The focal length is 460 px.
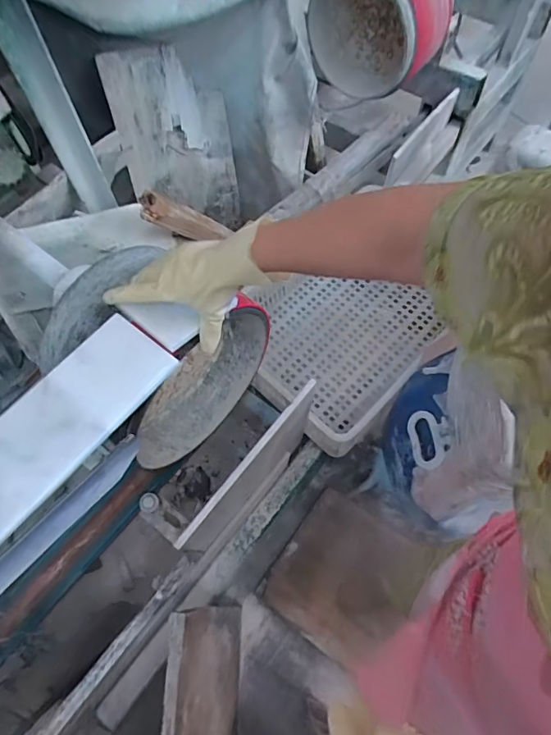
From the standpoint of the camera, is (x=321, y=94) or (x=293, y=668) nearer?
(x=293, y=668)

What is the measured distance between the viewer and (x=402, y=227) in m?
0.327

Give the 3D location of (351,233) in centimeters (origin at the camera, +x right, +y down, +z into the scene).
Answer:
(5.6, -10.0, 34.4)

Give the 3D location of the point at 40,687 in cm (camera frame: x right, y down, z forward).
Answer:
(-34.9, 47.5, 68.9)

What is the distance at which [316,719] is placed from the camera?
0.795 meters

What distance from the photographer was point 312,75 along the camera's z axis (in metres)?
1.044

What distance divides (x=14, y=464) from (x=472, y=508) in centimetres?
69.0

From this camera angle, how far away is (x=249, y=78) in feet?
3.566

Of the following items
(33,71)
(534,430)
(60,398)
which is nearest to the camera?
(534,430)

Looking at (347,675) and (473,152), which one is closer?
(347,675)

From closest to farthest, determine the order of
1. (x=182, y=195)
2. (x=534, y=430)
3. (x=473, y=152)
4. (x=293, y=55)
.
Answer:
(x=534, y=430) < (x=293, y=55) < (x=182, y=195) < (x=473, y=152)

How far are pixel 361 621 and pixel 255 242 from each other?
94.6 cm

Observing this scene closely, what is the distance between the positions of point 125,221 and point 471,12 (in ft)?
4.046

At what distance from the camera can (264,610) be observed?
1.081 m

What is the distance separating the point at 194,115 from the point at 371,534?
3.806 feet

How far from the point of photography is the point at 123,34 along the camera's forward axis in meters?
1.041

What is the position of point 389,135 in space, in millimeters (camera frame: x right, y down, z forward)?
(289, -589, 1180)

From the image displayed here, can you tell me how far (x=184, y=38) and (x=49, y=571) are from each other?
1109 millimetres

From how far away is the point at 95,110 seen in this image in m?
1.202

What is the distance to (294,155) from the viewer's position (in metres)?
1.209

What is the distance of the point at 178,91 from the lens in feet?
3.836

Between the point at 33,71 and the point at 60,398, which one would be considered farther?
the point at 33,71

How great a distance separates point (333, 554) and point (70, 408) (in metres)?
0.850
